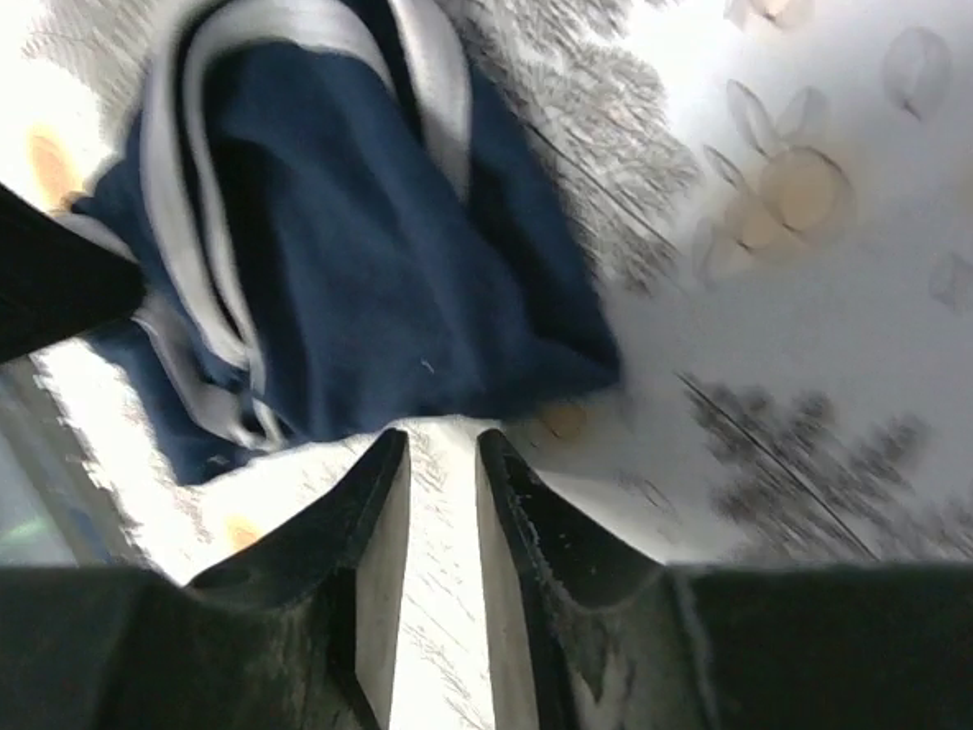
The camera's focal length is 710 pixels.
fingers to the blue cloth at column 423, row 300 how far 3.3 cm
